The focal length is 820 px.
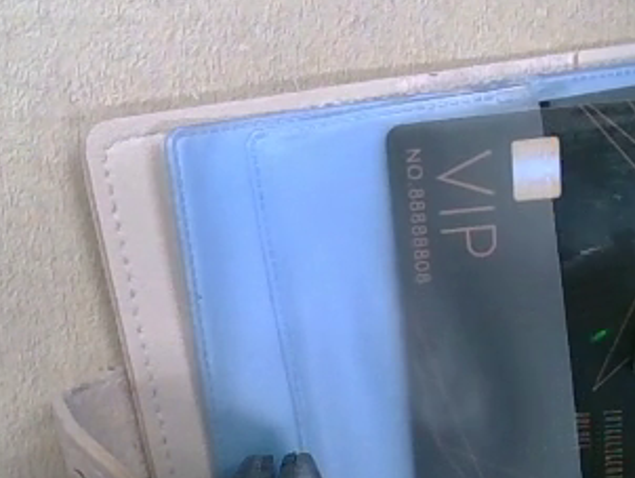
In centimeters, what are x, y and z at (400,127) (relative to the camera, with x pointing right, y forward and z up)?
(1.6, 15.9, 2.1)

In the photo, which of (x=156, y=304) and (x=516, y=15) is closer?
(x=156, y=304)

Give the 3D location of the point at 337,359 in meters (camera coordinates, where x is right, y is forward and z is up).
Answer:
(0.004, 0.154, -0.023)

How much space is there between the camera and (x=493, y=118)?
0.538 ft

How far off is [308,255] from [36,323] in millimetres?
49

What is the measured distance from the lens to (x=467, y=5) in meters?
0.17

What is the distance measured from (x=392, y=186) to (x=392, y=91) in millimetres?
19

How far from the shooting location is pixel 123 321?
0.14m

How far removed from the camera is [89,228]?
142 millimetres

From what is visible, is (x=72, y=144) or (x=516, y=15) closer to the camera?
(x=72, y=144)

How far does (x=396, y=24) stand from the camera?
6.42 inches

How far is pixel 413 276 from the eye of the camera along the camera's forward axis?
15.8cm

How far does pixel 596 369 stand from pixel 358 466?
53 mm

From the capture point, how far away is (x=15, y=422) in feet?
0.45

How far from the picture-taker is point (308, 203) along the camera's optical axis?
153 mm

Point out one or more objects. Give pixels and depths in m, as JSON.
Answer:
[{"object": "grey VIP card", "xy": [482, 350], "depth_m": 0.161}, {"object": "card holder", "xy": [320, 245], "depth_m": 0.153}]

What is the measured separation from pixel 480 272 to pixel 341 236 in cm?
2.9
